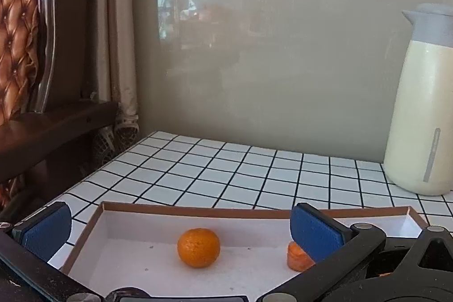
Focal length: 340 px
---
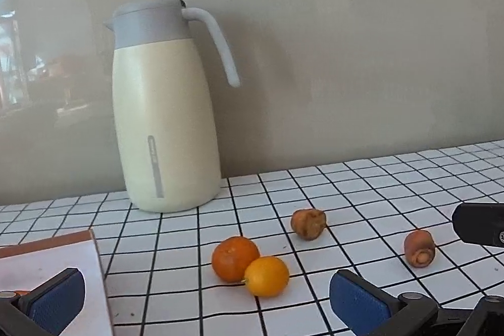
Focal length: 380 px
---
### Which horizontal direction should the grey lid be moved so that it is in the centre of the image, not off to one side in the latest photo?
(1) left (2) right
2

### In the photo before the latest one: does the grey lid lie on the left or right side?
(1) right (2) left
1

